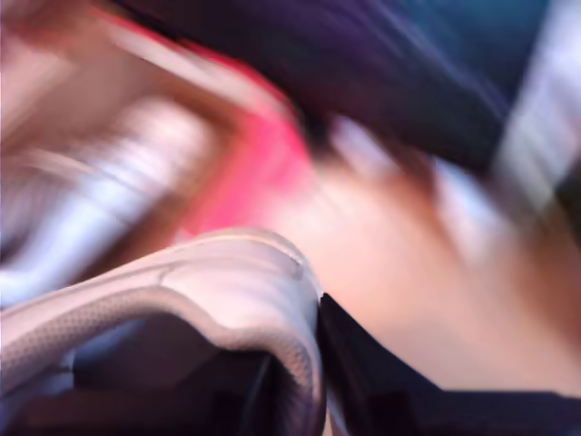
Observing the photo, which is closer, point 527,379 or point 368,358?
point 368,358

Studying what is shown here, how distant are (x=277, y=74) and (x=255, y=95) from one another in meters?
0.032

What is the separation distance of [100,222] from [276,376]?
0.388 m

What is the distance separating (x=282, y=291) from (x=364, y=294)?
0.944 feet

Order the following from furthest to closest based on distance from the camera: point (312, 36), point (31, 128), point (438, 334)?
point (31, 128) → point (438, 334) → point (312, 36)

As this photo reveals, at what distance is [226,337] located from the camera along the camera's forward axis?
0.284 ft

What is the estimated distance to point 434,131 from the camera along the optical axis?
0.300 metres

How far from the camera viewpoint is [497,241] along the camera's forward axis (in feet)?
1.272

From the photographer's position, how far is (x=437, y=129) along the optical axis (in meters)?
0.298

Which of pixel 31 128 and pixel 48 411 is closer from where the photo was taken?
pixel 48 411

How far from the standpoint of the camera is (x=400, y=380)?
8.1 cm

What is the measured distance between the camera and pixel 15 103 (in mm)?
424

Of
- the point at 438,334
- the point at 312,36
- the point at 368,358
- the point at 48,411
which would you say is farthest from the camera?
the point at 438,334

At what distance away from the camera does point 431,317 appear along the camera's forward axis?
36.2cm

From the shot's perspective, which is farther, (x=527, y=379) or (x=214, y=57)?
(x=214, y=57)

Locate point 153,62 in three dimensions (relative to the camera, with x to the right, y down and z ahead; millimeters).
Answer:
(-152, -167, 444)

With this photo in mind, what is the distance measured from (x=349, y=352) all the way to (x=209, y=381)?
0.031 metres

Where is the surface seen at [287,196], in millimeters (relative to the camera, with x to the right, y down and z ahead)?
(-9, -23, 439)

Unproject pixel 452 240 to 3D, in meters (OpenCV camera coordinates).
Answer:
(0.149, 0.021, 0.393)

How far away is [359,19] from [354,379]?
0.249 metres

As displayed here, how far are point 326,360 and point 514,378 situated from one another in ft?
0.960

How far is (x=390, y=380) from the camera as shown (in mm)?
81

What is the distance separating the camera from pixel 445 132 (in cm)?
29.5
